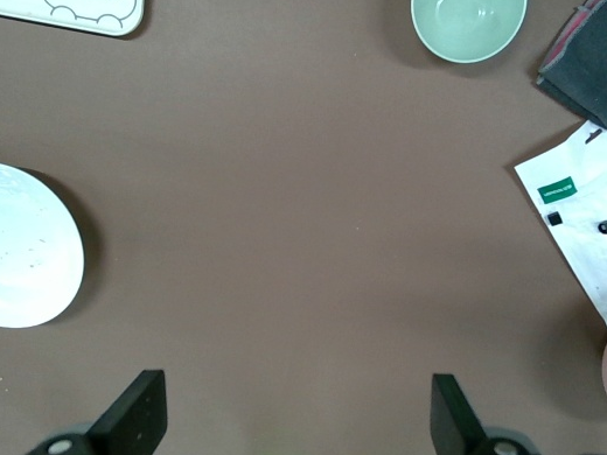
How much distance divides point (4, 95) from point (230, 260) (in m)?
0.350

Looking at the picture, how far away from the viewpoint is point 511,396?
613mm

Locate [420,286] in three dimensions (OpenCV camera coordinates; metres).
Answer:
(0.155, 0.078, 0.588)

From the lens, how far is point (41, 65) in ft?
1.867

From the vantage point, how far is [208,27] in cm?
53.6

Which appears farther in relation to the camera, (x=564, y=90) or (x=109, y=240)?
(x=109, y=240)

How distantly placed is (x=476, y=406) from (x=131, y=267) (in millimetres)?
516

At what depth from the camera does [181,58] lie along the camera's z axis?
548 millimetres

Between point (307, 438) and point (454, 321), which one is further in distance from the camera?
point (307, 438)

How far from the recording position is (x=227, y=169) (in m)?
0.576

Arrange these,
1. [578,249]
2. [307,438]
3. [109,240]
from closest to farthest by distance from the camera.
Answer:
[578,249], [109,240], [307,438]

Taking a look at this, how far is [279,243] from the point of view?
0.594 m

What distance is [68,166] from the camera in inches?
23.53

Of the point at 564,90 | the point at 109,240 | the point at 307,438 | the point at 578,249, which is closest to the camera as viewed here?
the point at 564,90

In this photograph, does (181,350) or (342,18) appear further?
(181,350)

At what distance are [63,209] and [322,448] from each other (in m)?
0.485

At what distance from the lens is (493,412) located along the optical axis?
0.623 metres

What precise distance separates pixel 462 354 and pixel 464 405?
526 mm

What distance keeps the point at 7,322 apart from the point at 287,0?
21.78 inches

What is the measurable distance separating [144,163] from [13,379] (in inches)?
15.42

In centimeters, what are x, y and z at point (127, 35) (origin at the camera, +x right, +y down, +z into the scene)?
(-21.0, -23.0, 54.8)

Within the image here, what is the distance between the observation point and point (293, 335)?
2.050 feet

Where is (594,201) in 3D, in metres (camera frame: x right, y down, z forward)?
(0.358, -0.032, 0.530)
